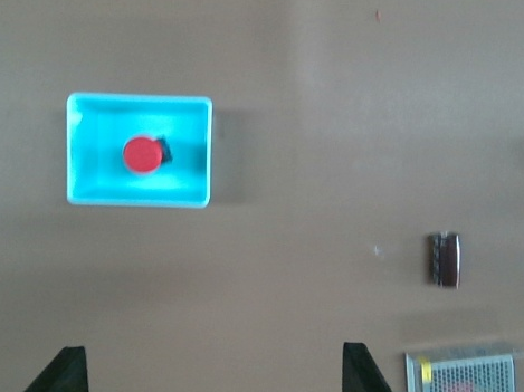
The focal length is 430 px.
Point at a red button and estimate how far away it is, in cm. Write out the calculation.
Pixel: (143, 153)
Endpoints: (123, 154), (162, 154)
Apparent span = 162 - 123 = 39 px
True span ≈ 3.8 cm
Depth = focal length × true span / apparent span = 430 × 3.8 / 39 = 41.9 cm
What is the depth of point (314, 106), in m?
0.506
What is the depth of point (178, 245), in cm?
51.5
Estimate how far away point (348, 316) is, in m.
0.528
